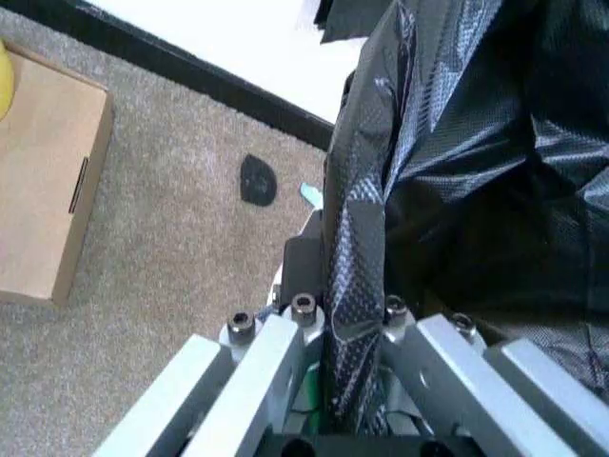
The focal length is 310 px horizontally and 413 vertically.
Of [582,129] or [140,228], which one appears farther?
[140,228]

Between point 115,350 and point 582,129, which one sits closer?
point 582,129

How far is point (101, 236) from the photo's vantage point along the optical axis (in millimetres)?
369

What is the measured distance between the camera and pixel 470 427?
64mm

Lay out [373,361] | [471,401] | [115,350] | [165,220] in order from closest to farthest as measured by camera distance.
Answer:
[471,401], [373,361], [115,350], [165,220]

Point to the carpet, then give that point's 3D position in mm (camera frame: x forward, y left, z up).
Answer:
(171,248), at (405, 172, -18)

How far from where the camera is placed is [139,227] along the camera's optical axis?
1.285 ft

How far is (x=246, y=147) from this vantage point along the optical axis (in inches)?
19.27

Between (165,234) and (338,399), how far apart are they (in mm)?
371

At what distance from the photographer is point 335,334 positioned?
0.285 feet

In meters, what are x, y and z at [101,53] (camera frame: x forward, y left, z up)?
(0.411, 0.271, 0.178)

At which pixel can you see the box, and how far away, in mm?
(48,182), 307 mm

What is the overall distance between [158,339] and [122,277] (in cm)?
7.1

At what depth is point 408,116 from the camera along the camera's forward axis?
0.334 feet

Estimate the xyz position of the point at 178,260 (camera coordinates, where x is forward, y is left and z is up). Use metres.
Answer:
(0.406, 0.164, -0.030)

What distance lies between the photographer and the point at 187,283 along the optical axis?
40.5 cm

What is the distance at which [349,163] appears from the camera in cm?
9.5

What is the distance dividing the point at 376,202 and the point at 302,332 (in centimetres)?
3.6

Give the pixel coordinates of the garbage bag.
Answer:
(446, 162)

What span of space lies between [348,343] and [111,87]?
0.453 meters
